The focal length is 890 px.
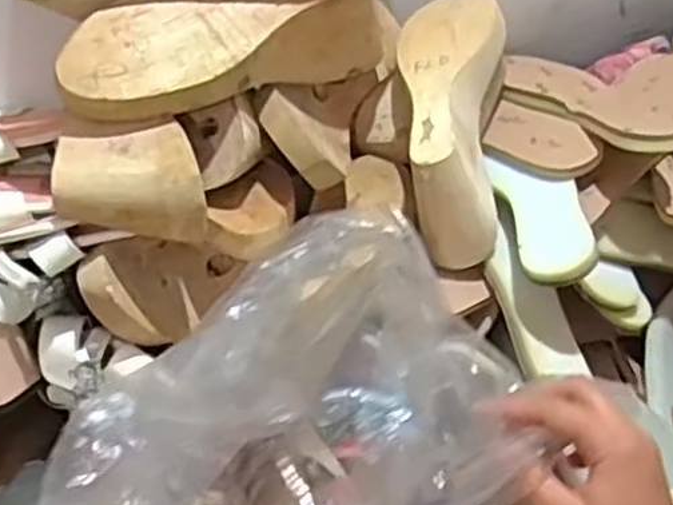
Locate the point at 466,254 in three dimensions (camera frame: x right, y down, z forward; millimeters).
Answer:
(94, 1, 640)

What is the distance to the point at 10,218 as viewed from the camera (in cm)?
62.5

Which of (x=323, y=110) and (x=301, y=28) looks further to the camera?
(x=323, y=110)

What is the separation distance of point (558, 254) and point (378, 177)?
0.556ft

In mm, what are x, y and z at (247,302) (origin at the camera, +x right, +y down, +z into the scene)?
(-51, 29, 522)

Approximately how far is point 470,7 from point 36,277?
379mm

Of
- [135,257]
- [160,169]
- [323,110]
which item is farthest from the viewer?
[323,110]

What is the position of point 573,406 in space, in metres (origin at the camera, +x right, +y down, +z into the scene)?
(0.114, 0.074, 0.417)

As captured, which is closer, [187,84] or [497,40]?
[187,84]

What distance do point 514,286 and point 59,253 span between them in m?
0.30

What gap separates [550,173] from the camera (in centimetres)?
65.8

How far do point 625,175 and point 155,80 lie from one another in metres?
0.34

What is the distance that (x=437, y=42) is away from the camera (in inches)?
26.89

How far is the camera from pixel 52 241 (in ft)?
1.83

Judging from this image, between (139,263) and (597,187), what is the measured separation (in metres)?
0.33

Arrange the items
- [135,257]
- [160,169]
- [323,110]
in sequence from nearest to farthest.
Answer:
[160,169] → [135,257] → [323,110]

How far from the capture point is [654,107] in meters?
0.69

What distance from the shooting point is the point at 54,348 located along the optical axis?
59.3 centimetres

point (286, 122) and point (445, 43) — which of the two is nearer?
point (286, 122)

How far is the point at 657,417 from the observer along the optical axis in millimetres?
672

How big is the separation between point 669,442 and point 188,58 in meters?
0.45

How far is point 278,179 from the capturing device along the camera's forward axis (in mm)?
630

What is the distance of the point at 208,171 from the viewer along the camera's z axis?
0.58 metres
